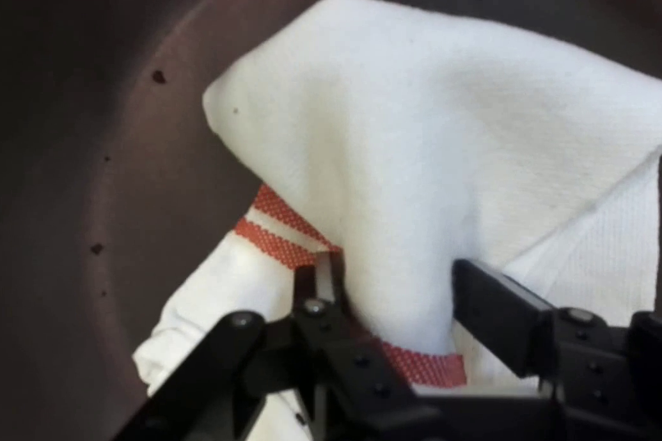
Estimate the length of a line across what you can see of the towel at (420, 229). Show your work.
Actual size ≈ 13.1 cm
Opposite edges: (259, 195), (656, 279)
Size in pixels = sqrt((656 - 259)^2 + (279 - 195)^2) = 406 px
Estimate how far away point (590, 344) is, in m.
0.108
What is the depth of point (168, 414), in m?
0.087
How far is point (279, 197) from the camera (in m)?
0.159
